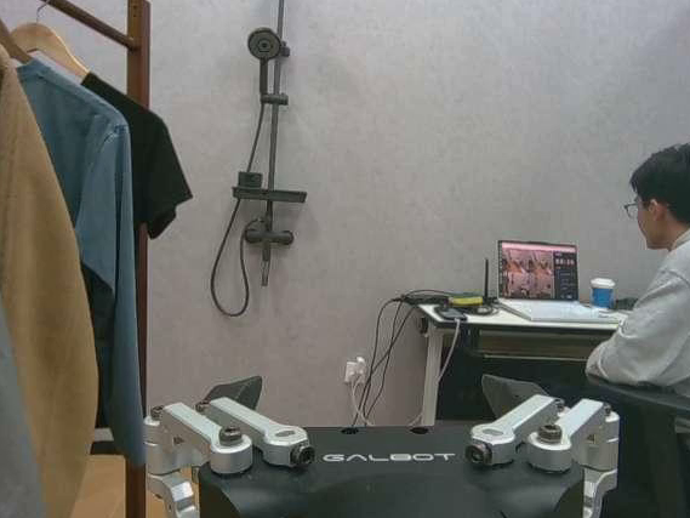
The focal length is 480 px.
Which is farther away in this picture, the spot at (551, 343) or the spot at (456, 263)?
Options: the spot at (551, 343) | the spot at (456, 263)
the spot at (456, 263)

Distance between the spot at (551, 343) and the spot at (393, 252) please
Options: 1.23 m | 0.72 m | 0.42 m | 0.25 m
0.72 m

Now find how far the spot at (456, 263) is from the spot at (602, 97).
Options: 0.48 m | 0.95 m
0.95 m

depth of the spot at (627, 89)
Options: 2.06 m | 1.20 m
2.06 m

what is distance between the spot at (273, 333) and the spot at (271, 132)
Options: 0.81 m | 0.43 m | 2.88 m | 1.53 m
0.81 m

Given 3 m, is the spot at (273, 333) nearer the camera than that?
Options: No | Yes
Yes

